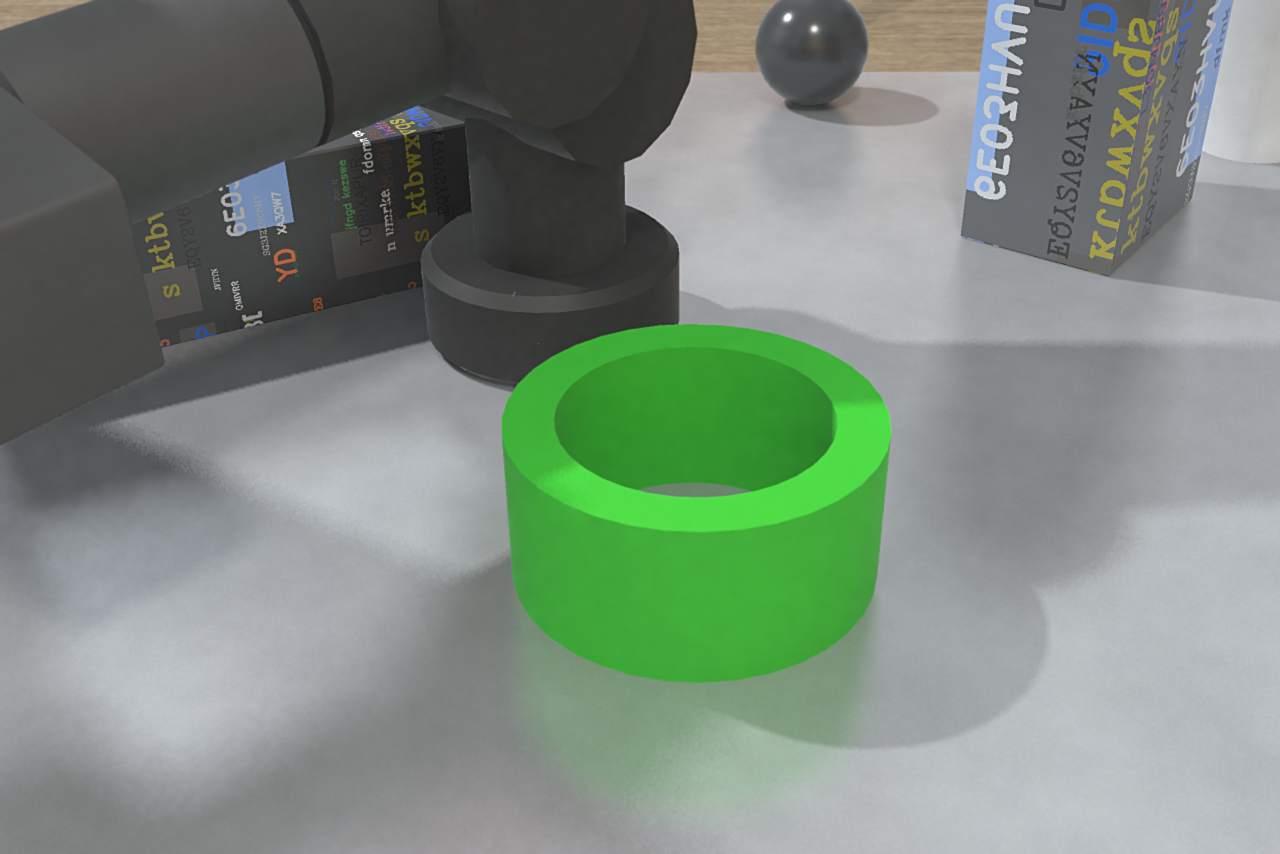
[request] From where this photo was taken, how far away is the surface at (x=677, y=13)? [centimeters] Just the number.
[reply] 45.4
[request] farther from camera: the ball at (x=811, y=49) or the surface at (x=700, y=838)?
[reply] ball at (x=811, y=49)
[request] Along the viewing direction, how far away is the surface at (x=821, y=341)? [centimeters] Just the number.
[reply] 51.4
[request] Of the two, the surface at (x=1213, y=132) and the surface at (x=724, y=359), which one is farther back?
[reply] surface at (x=1213, y=132)
[request] Quick one: depth of the surface at (x=742, y=61)? [centimeters] Just the number.
[reply] 357.2
